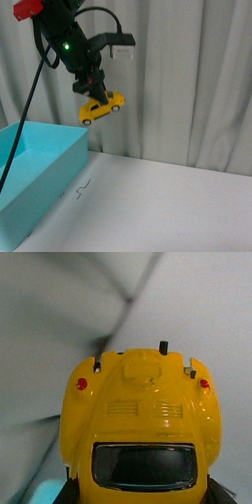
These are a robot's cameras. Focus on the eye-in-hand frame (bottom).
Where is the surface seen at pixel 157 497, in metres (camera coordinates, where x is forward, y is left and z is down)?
(0.089, -0.008, 0.029)

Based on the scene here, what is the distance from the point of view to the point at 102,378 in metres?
0.101

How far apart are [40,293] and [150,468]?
14.3 cm

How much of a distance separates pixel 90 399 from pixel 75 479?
0.070 ft

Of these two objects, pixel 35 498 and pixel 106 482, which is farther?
pixel 35 498

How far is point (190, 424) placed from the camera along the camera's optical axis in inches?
3.71

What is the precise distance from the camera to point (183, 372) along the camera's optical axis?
102 millimetres

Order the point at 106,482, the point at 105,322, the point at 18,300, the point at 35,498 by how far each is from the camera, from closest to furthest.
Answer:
the point at 106,482 → the point at 18,300 → the point at 35,498 → the point at 105,322

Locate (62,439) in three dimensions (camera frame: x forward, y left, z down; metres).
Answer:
(0.102, 0.017, 0.017)

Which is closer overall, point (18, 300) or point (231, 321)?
point (18, 300)

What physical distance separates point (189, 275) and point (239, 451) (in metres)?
0.161

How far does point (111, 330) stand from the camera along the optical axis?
1.180 ft

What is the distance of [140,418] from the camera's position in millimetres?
92

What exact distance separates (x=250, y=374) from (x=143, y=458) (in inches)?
10.16

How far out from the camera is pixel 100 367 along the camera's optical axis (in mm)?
104

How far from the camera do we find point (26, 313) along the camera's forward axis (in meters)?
0.202

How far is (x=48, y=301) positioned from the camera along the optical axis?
21.8 centimetres

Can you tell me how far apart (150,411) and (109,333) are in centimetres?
27.1

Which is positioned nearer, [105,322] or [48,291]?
[48,291]

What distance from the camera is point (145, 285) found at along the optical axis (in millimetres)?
355

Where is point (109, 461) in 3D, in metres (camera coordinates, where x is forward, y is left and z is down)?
(0.090, 0.004, 0.020)

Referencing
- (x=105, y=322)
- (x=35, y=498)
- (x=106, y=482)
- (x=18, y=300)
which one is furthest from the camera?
(x=105, y=322)
